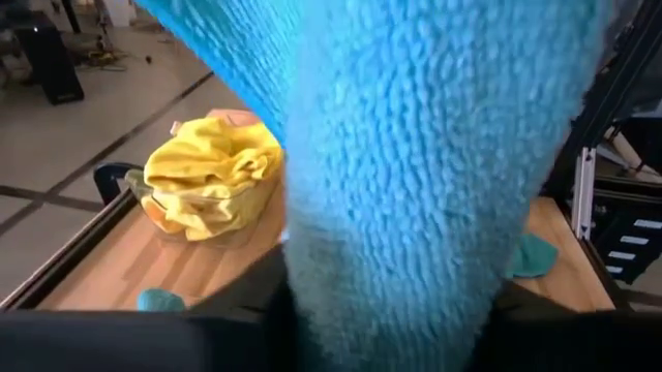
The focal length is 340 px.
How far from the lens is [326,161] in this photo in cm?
6.1

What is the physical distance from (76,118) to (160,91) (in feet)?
2.349

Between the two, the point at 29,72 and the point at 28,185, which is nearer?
the point at 28,185

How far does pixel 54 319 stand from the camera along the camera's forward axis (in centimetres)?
3.4

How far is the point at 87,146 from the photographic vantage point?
226.2 centimetres

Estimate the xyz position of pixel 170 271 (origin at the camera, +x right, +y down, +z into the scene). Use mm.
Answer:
(-224, 113, 457)

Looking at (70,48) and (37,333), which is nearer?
(37,333)

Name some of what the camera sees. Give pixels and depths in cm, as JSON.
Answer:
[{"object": "towel", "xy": [434, 186], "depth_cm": 5.8}]

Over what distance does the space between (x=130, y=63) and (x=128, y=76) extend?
409mm

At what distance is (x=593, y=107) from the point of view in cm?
53.2

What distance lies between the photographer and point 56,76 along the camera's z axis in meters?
2.674

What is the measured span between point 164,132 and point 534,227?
2512 millimetres

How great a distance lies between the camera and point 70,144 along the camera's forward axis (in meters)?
2.261

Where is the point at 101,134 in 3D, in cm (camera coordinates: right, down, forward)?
(-166.2, -39.0, 238.2)

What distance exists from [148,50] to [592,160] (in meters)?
4.561

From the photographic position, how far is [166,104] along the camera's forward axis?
2.816 metres

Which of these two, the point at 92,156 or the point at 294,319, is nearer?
the point at 294,319

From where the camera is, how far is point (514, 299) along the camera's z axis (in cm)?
6.2
